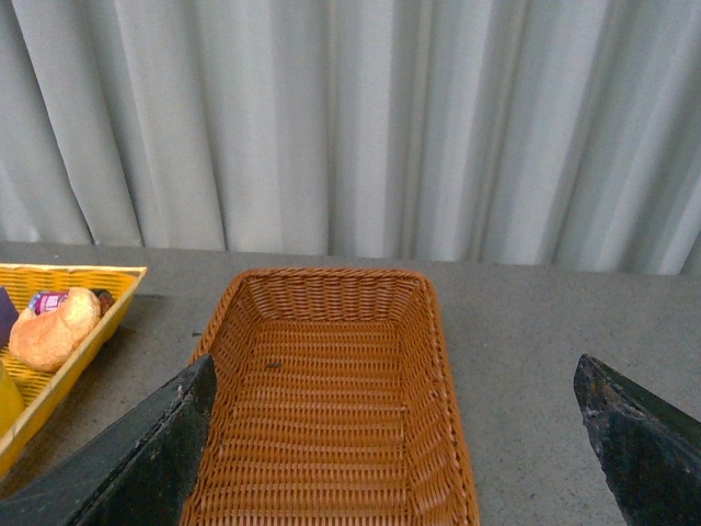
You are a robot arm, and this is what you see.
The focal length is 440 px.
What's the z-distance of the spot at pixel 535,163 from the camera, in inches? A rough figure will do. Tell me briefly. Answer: 25 inches.
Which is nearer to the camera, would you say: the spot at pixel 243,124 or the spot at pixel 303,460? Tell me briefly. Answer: It's the spot at pixel 303,460.
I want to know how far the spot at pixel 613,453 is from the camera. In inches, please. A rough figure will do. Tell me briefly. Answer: About 3 inches from the camera.
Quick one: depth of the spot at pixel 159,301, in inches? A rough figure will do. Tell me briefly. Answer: The spot at pixel 159,301 sits about 24 inches away.
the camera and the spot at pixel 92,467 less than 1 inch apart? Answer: No
